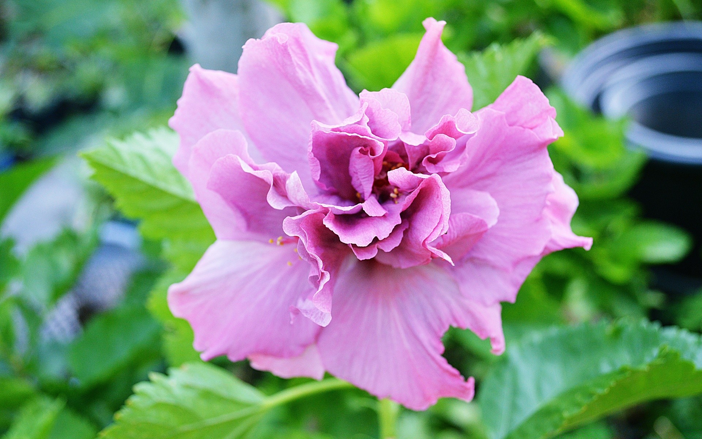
In this image, which is closer: the broad green leaf at (151,186) or the pink flower bloom at (361,211)? -> Should be the pink flower bloom.
Edge to edge, how wide is the magenta petal at (290,93)? -> Close to 0.032 metres.
Can you estimate how wide the pink flower bloom at (361,211) actually is? -> 0.085 metres or so.
